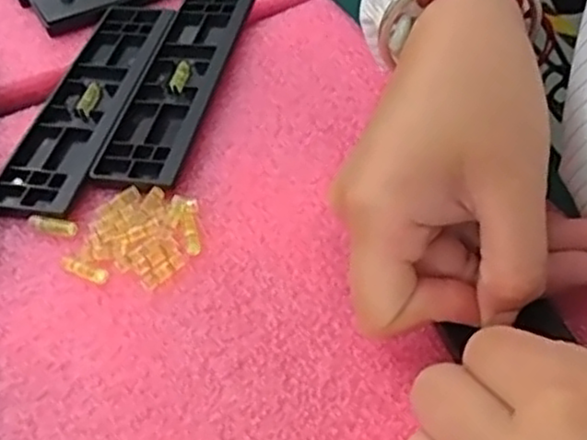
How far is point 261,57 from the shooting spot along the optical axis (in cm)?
39.0

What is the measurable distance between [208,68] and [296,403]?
0.636 ft

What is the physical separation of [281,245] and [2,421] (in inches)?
4.95

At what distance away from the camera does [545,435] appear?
169 millimetres

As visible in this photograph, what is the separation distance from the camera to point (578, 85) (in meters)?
0.265

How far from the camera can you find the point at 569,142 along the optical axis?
27.1 cm

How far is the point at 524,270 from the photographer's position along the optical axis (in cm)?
23.8

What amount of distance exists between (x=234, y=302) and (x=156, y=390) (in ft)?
0.151

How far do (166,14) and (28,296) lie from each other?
0.636ft

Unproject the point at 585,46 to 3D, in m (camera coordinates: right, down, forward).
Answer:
(0.108, -0.064, 0.259)

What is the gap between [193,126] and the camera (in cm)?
34.4

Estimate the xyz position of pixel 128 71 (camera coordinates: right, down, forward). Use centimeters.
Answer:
(-8.9, -8.0, 37.8)

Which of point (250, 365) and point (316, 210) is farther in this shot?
point (316, 210)

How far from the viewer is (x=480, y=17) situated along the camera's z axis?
0.258m

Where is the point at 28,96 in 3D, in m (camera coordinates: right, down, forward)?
(-0.149, -0.069, 0.394)

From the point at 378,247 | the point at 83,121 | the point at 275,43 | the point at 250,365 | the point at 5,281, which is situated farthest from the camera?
the point at 275,43

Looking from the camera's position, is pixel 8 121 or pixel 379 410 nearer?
pixel 379 410

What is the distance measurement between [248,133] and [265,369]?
0.432 feet

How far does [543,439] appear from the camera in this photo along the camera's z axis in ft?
0.554

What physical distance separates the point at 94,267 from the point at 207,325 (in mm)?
58

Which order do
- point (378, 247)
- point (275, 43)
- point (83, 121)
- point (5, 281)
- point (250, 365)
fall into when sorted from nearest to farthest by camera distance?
1. point (378, 247)
2. point (250, 365)
3. point (5, 281)
4. point (83, 121)
5. point (275, 43)

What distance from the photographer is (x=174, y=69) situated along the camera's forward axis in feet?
1.250

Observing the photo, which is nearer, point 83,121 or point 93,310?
point 93,310
